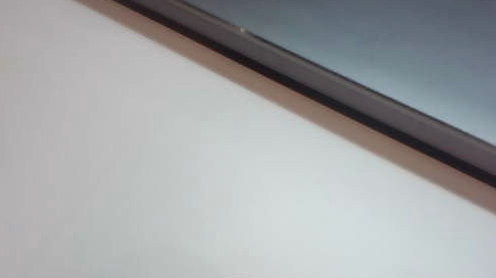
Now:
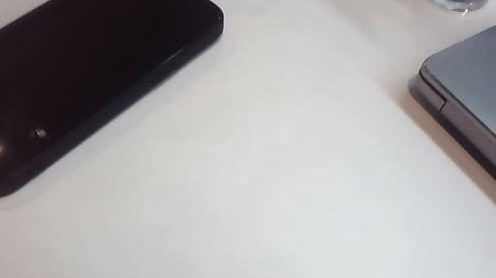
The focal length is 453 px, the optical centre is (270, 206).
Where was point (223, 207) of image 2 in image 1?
out of view
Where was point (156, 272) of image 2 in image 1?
out of view
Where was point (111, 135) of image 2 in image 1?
out of view
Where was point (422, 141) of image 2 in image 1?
[66, 6]
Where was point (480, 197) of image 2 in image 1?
[125, 34]
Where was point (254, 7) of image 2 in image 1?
out of view
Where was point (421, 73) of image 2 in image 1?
out of view
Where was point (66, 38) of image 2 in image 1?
out of view
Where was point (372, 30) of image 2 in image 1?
out of view
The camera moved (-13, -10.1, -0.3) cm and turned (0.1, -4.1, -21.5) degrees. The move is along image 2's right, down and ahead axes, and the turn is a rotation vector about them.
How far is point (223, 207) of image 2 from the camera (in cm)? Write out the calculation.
Same point in image 1: out of view, so can't triangulate
Depth by eye ≈ 22.0 cm
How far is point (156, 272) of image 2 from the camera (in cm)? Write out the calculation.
Same point in image 1: out of view, so can't triangulate
Depth by eye ≈ 20.1 cm
